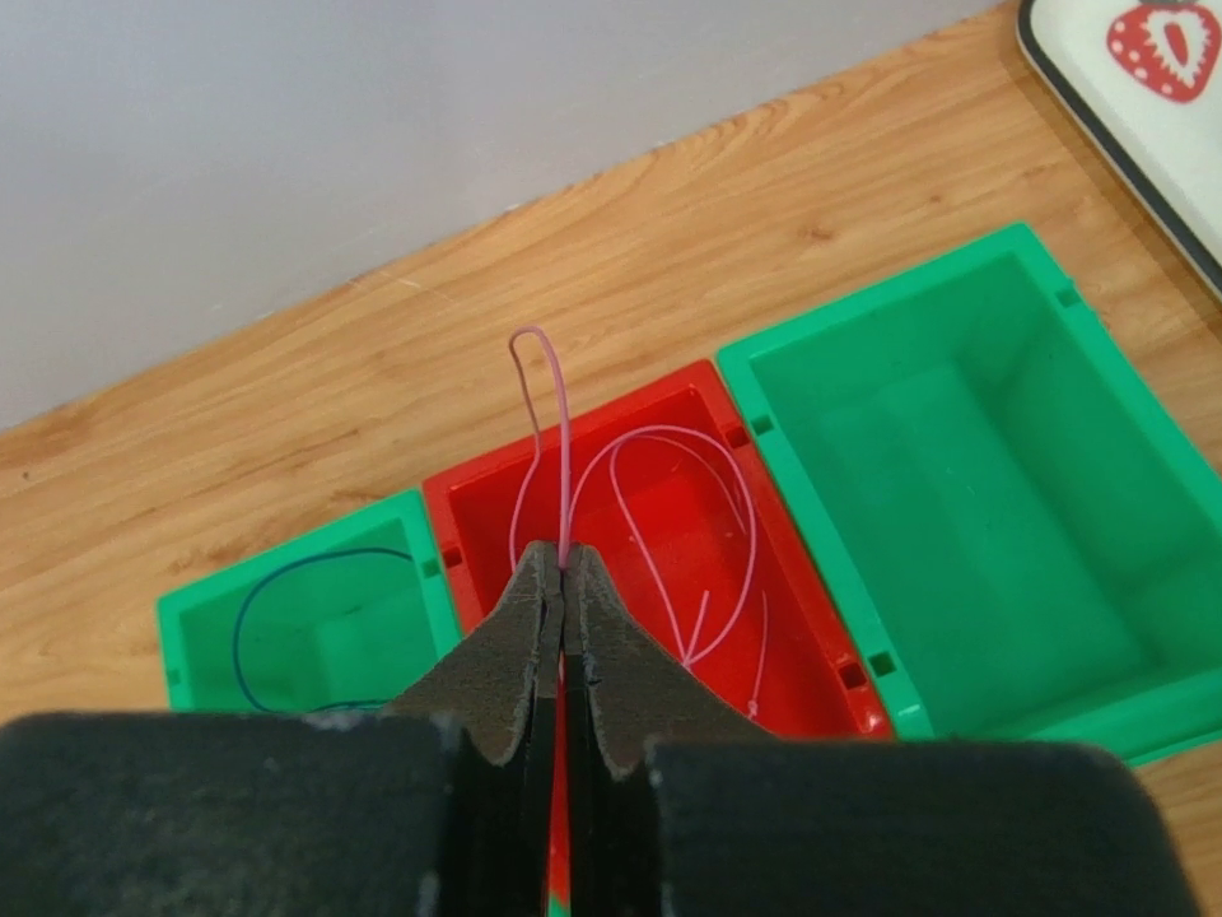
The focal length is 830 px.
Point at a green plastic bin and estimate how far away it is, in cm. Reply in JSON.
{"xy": [1050, 564], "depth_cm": 32.2}
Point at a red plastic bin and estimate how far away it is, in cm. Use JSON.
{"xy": [705, 533], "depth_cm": 36.1}
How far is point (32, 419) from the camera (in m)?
0.496
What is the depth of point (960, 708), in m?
0.313
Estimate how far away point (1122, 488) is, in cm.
28.2
